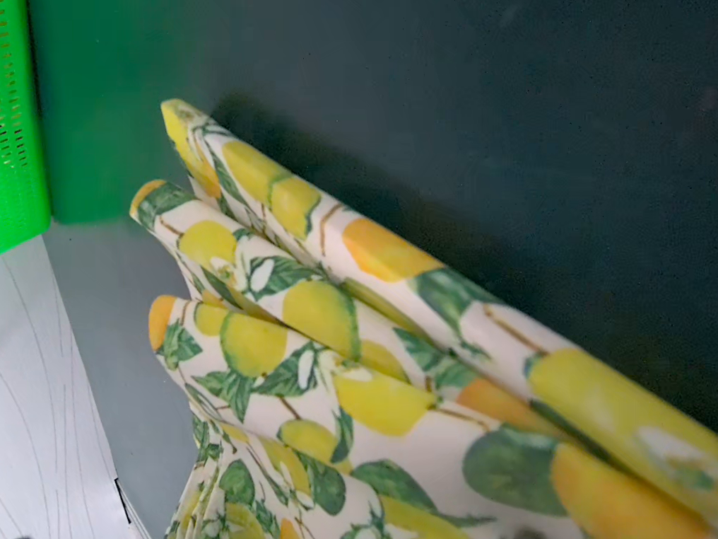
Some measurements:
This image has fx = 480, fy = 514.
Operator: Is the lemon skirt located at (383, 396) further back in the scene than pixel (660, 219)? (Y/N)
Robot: Y
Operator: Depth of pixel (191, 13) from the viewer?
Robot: It's 14.9 centimetres away.
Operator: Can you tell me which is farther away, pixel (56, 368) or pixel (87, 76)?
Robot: My answer is pixel (56, 368).
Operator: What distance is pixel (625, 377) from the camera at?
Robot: Roughly 8.4 centimetres from the viewpoint.
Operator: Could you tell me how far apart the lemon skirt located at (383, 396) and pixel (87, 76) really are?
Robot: I get 23.8 centimetres.
